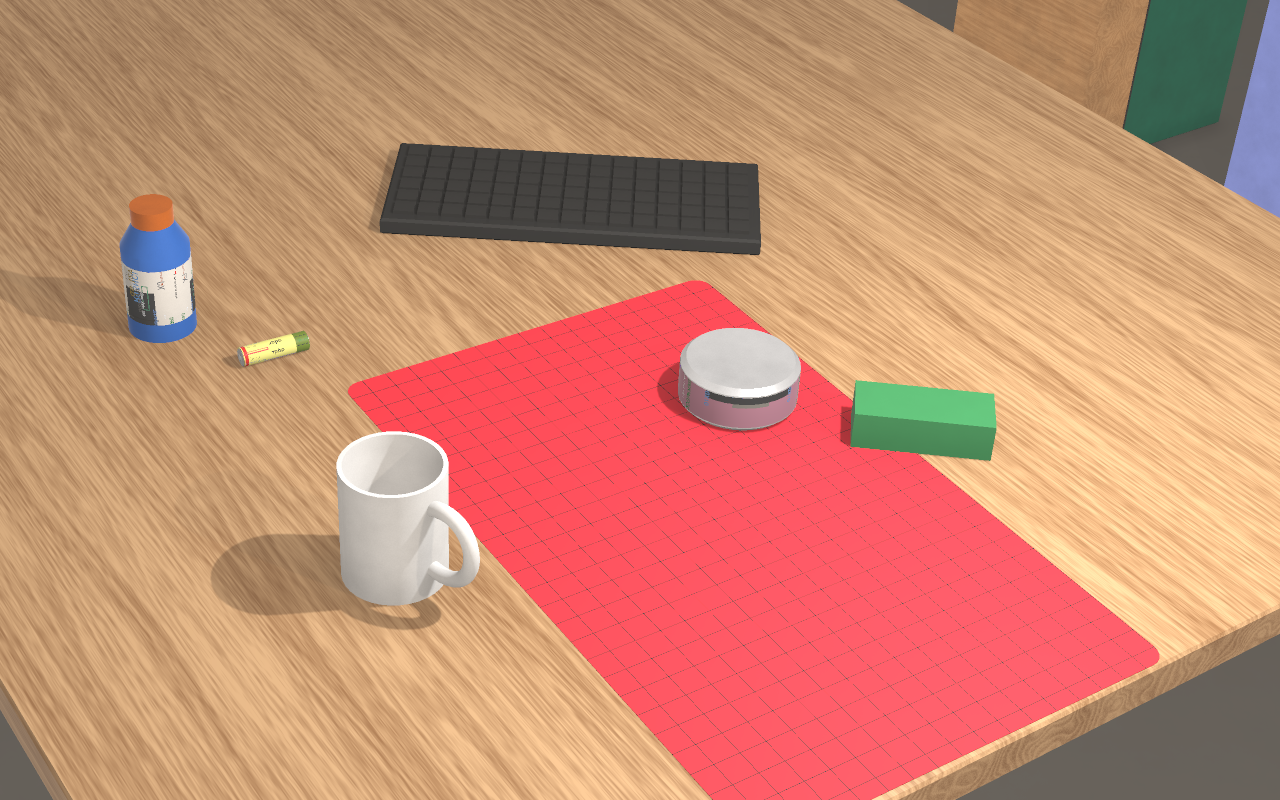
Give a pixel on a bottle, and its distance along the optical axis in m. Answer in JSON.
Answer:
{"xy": [157, 272], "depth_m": 1.425}

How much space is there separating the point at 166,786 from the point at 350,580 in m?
0.187

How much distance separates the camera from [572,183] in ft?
5.407

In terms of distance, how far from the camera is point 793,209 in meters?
1.666

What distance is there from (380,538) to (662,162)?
581 mm

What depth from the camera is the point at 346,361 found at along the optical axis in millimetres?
1451

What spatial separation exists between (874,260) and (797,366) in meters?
0.223

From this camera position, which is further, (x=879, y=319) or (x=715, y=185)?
(x=715, y=185)

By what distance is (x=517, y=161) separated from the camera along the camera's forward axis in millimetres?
1677

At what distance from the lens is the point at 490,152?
1684mm

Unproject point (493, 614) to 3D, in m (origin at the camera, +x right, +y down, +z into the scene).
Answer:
(-0.089, 0.131, 1.235)

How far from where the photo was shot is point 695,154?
68.34 inches

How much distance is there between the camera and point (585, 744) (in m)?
1.148

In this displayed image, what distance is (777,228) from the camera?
1639 mm

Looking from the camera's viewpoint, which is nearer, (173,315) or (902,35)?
(173,315)

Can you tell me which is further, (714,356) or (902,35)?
(902,35)

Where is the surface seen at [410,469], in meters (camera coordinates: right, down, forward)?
(-0.143, 0.043, 1.256)

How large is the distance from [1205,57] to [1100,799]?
1.838 meters

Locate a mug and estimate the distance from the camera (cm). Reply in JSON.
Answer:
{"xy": [401, 528], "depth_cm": 120.4}
